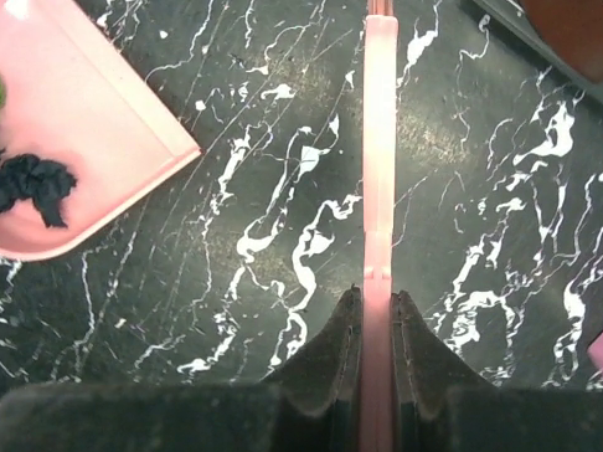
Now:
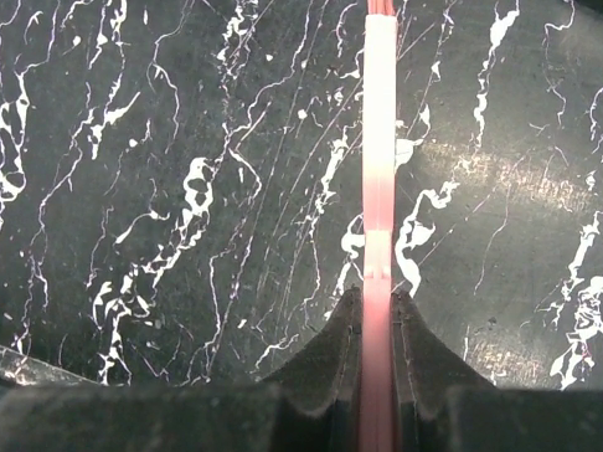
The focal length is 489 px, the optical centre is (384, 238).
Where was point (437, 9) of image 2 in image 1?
[357, 14]
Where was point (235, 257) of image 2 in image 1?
[114, 253]
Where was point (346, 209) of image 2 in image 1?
[244, 212]
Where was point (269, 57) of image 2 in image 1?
[164, 34]
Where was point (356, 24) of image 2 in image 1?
[268, 14]
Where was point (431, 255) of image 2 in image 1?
[328, 264]
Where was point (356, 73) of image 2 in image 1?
[265, 69]
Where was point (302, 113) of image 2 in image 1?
[200, 104]
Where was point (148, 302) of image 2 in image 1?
[1, 297]
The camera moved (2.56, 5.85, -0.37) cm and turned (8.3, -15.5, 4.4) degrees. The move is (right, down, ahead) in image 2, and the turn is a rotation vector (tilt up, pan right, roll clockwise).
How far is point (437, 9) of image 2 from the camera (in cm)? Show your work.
In image 1: (357, 14)
Lens distortion: small
Without the rotation = (357, 14) rotated by (-8.3, 15.5, -4.4) degrees = (475, 90)
Disparity in y = 90 - 9 = 81 px
Pixels from centre = 90 - 238 = -148 px
Depth = (focal length * move down - pixels from centre * move ahead) / disparity = (489 * 5.85 - (-148) * (-0.37)) / 81 = (2860.65 - 54.76) / 81 = 2805.89 / 81 = 34.6 cm
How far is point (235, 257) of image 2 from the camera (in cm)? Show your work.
In image 1: (114, 253)
Lens distortion: small
Without the rotation = (114, 253) rotated by (-8.3, 15.5, -4.4) degrees = (269, 334)
Disparity in y = 334 - 257 = 77 px
Pixels from centre = 334 - 238 = 96 px
Depth = (focal length * move down - pixels from centre * move ahead) / disparity = (489 * 5.85 - 96 * (-0.37)) / 77 = (2860.65 - (-35.52)) / 77 = 2896.17 / 77 = 37.6 cm
